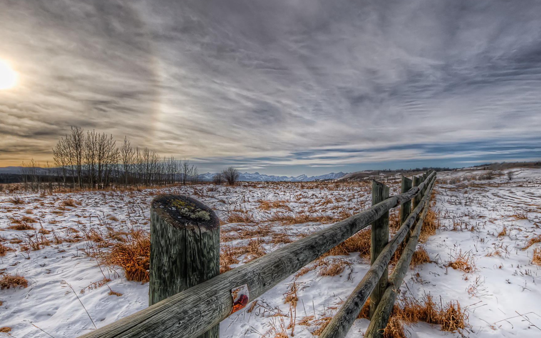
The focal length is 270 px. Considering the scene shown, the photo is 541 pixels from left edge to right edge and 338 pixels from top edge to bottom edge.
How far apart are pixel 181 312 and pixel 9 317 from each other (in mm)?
4339

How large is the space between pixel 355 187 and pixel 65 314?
18264 mm

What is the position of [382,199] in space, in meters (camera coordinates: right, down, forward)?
(1.35, 0.41, 3.36)

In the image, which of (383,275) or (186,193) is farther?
(186,193)

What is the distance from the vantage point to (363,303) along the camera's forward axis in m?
2.13

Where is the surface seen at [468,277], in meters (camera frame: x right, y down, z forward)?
(3.10, 1.74, 4.25)

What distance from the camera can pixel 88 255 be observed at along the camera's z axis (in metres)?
5.60

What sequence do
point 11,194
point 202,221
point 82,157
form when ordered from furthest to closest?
1. point 82,157
2. point 11,194
3. point 202,221

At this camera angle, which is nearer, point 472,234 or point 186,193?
point 472,234

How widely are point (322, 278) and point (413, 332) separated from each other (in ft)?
5.32

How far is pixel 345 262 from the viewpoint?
4.80m

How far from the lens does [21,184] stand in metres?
41.4

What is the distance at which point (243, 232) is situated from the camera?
307 inches

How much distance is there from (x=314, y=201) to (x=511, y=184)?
26.3 m

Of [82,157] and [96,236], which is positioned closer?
[96,236]

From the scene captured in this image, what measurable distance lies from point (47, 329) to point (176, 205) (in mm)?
3653

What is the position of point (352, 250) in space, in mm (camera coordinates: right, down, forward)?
(1665, 1730, 5512)

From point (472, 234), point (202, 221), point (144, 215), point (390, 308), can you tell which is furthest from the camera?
point (144, 215)

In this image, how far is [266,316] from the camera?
3.49 meters

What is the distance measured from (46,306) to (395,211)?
931cm

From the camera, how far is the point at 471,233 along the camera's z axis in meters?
6.53

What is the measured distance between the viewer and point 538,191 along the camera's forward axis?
1710 centimetres

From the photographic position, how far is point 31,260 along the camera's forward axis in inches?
209
